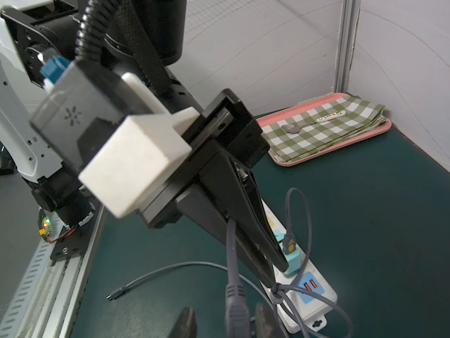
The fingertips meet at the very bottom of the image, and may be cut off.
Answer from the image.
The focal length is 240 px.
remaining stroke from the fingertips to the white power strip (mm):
166
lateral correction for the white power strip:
right
